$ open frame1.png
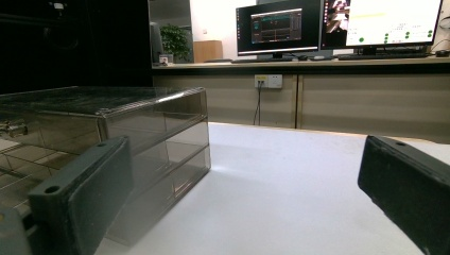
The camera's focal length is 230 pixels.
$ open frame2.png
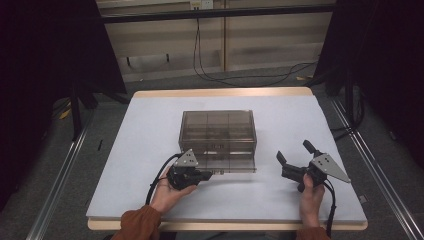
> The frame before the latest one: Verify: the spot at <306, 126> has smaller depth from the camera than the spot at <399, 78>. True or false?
false
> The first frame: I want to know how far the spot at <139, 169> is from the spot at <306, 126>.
1173 mm
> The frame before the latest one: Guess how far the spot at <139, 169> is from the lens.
218 mm
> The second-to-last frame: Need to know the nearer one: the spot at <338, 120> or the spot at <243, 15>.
the spot at <338, 120>
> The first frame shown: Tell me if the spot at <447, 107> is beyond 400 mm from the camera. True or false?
true
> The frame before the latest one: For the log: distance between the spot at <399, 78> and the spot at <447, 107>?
230 mm
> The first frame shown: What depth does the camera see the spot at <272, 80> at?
1258 mm
